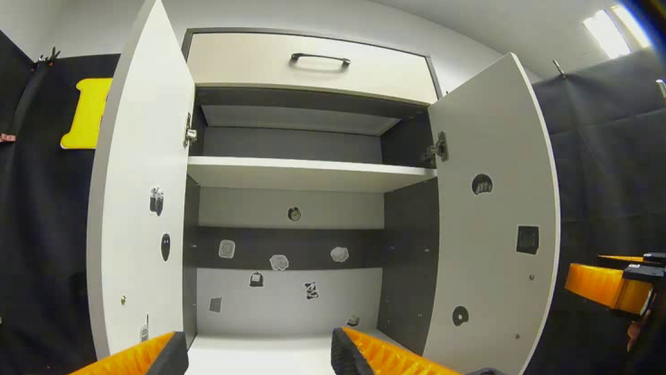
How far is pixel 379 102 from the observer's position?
13.9cm

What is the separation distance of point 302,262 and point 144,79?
163 millimetres

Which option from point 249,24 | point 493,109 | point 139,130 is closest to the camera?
point 139,130

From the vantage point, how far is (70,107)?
0.16 m

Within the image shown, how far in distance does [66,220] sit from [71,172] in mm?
44

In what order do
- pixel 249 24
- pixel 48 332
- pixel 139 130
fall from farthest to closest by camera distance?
pixel 249 24 > pixel 48 332 > pixel 139 130

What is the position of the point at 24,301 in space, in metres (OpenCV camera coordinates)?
(-0.245, 0.110, 0.115)

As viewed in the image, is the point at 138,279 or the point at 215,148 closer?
the point at 138,279

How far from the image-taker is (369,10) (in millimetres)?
293

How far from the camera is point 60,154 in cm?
15.2

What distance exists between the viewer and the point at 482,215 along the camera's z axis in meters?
0.10

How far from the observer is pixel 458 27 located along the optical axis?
14.67 inches

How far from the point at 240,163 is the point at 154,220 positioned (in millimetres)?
48

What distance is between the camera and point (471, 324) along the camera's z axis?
0.308 feet

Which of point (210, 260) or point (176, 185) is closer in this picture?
point (176, 185)

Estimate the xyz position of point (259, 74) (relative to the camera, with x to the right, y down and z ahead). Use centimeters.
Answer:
(-3.1, -6.0, 12.2)

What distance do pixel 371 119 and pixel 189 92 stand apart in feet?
0.35

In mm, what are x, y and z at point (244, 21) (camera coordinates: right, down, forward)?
(-73, -186, 230)

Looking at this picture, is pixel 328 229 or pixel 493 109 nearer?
pixel 493 109

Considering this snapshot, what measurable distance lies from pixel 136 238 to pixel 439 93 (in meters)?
0.15

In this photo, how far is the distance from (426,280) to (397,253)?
1.63 inches

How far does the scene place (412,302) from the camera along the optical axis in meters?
0.15

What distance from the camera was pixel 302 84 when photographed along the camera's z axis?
0.13 metres
